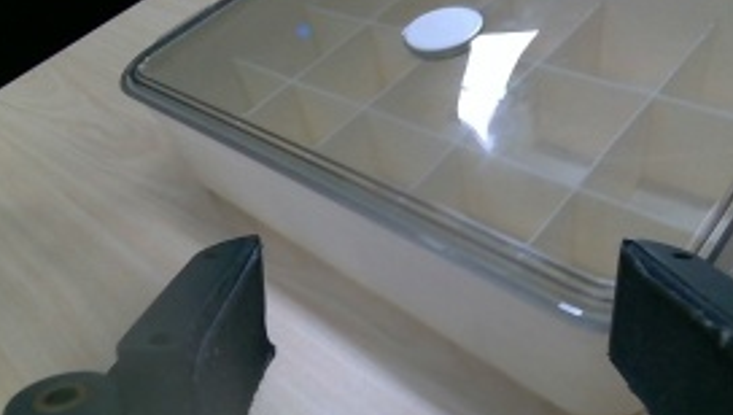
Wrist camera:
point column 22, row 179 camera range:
424 millimeters
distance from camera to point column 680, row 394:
76 millimeters
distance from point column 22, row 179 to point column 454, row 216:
366 millimeters
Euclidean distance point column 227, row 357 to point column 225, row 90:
292 millimeters
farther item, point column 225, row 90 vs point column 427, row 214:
Point column 225, row 90
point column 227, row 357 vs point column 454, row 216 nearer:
Point column 227, row 357
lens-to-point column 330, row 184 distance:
201 millimeters
